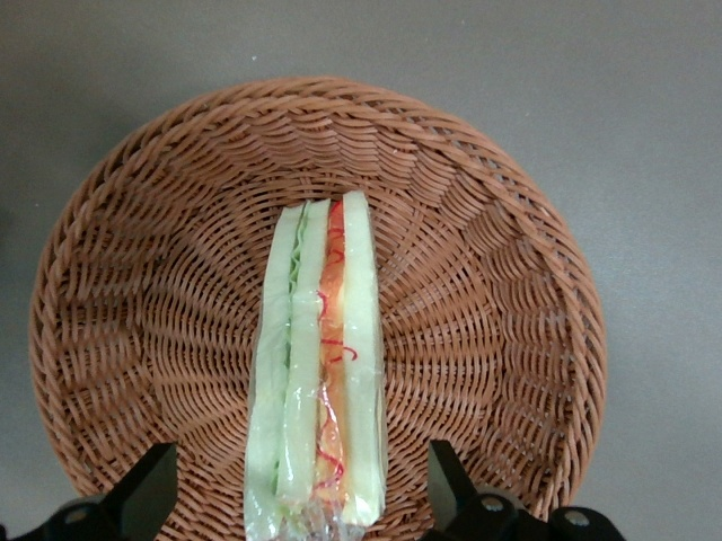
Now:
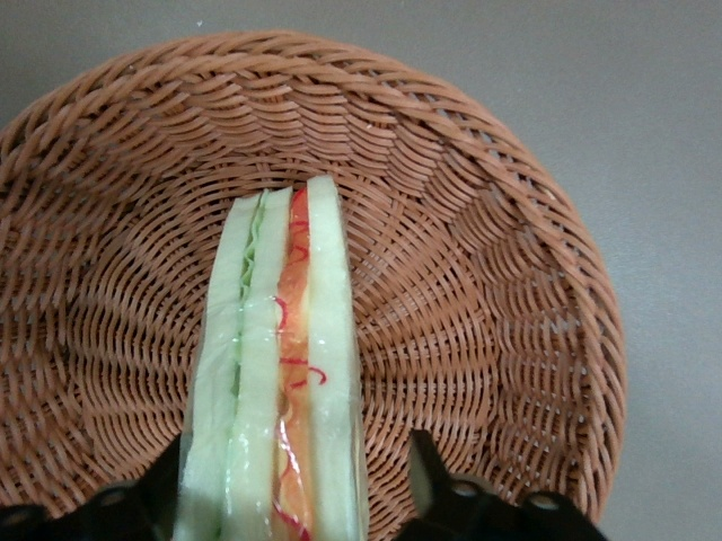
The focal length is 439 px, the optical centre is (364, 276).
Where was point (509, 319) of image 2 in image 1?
[512, 313]
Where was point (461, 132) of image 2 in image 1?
[471, 160]
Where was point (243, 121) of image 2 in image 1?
[290, 144]
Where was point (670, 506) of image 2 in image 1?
[655, 481]
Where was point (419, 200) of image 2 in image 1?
[436, 209]
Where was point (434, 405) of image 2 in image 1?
[446, 384]
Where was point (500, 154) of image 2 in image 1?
[503, 178]
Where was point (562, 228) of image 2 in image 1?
[554, 239]
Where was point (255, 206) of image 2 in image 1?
[300, 215]
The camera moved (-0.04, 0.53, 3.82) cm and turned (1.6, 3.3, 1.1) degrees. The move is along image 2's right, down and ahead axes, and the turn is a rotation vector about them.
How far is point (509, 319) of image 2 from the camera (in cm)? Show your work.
Same point in image 1: (512, 313)
Lens distortion: small
Corrected for the turn = (512, 313) rotated by (-1.6, -3.3, -1.1) degrees = (485, 322)
Parallax in x = 485 - 509 = -24 px
Pixels from centre = 485 - 364 = 121 px
Depth = (focal length * move right - pixels from centre * move ahead) / parallax = (439 * (-0.04) - 121 * 3.82) / (-24) = (-17.56 - 462.22) / (-24) = -479.78 / (-24) = 20.0 cm
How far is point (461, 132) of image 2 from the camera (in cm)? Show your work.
Same point in image 1: (471, 160)
Lens distortion: small
Corrected for the turn = (471, 160) rotated by (-1.6, -3.3, -1.1) degrees = (442, 173)
Parallax in y = 173 - 132 = 41 px
Pixels from centre = 173 - 276 = -103 px
Depth = (focal length * move down - pixels from centre * move ahead) / parallax = (439 * 0.53 - (-103) * 3.82) / 41 = (232.67 - (-393.46)) / 41 = 626.13 / 41 = 15.3 cm
